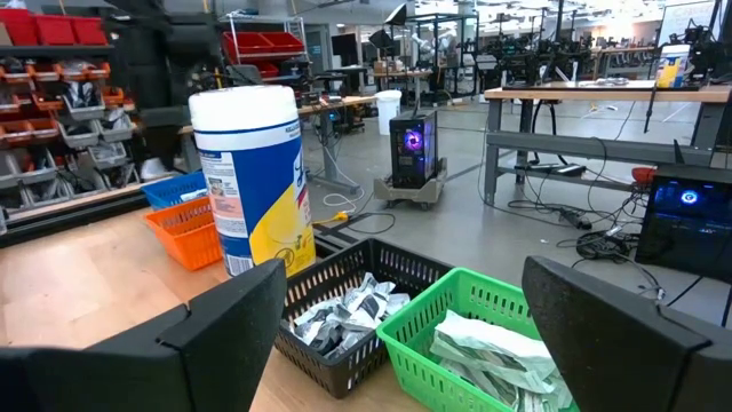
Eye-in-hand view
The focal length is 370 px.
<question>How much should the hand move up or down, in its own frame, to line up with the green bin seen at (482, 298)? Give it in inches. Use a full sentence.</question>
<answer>The up/down offset of the green bin seen at (482, 298) from the tool axis, in the end effector's frame, is 5.0 in down.</answer>
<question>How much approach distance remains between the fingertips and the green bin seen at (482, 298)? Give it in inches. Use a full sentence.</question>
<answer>The green bin seen at (482, 298) lies ahead of the gripper tips, along the gripper axis, by 6.8 in.</answer>
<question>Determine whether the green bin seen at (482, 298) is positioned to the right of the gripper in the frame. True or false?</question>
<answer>true</answer>
